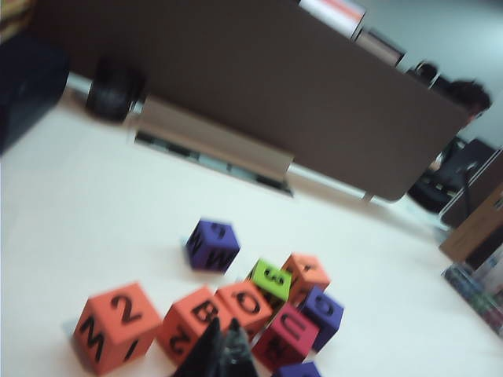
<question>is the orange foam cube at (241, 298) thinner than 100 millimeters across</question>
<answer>yes</answer>
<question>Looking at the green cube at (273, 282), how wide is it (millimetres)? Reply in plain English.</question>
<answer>Measured across, the green cube at (273, 282) comes to 64 millimeters.</answer>
